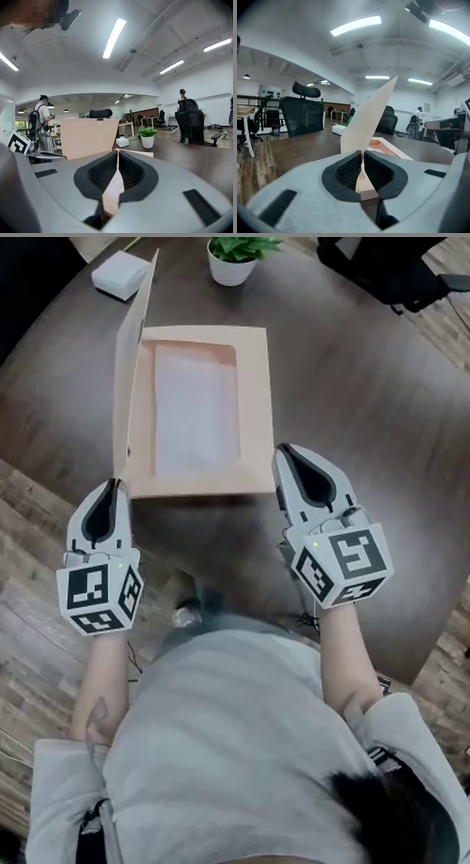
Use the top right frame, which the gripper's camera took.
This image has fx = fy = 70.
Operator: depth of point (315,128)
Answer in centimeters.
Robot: From the lens, point (315,128) is about 78.3cm away.
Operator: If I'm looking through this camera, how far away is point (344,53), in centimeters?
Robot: The camera is separated from point (344,53) by 232.1cm.
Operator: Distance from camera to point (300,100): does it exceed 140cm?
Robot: no
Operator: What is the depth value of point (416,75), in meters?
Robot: The camera is separated from point (416,75) by 2.367m.
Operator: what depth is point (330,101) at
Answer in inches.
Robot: The distance between the lens and point (330,101) is 224.0in.
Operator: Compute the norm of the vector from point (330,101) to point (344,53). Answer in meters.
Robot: The Euclidean distance from point (330,101) to point (344,53) measures 3.933m.
